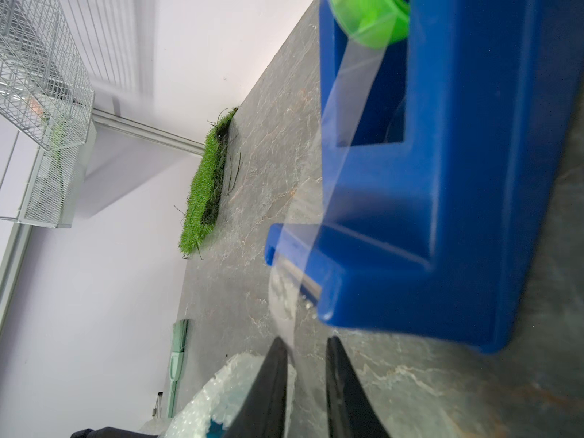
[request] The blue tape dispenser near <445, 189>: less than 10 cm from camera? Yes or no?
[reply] Yes
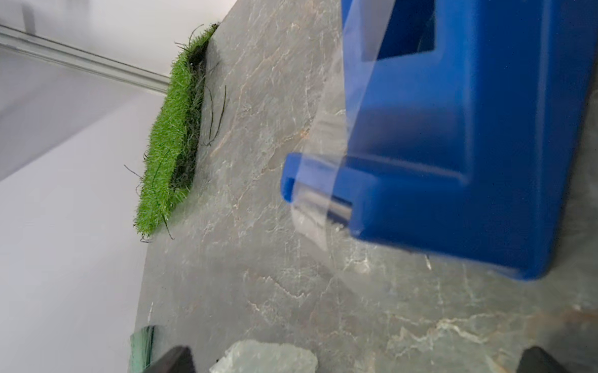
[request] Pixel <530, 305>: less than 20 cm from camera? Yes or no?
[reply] Yes
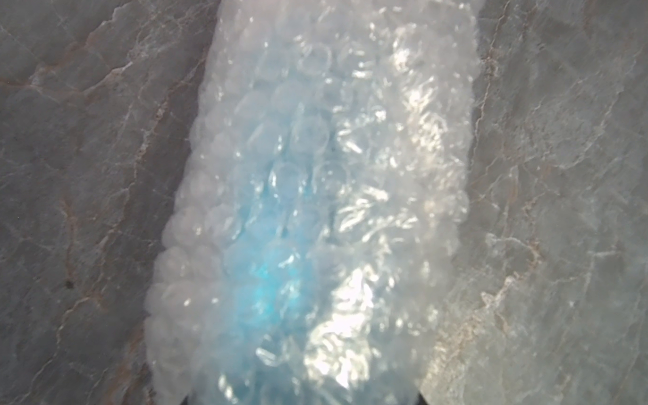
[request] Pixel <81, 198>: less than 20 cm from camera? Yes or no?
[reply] Yes
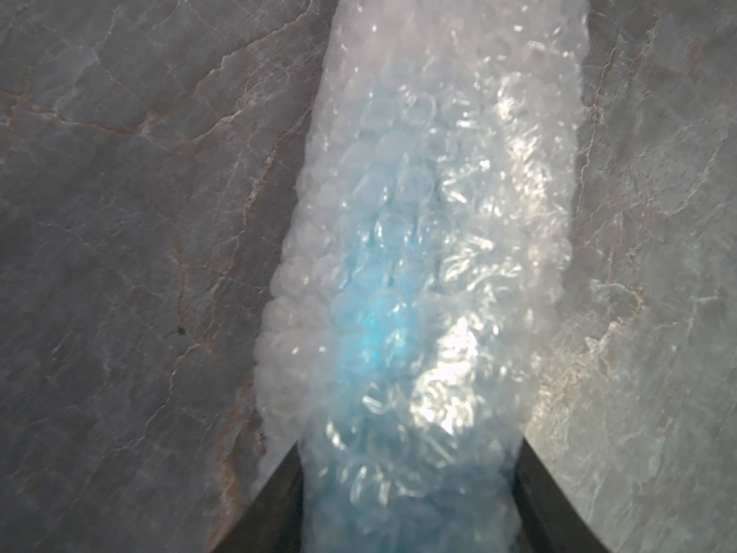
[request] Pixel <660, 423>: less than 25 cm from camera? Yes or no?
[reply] Yes
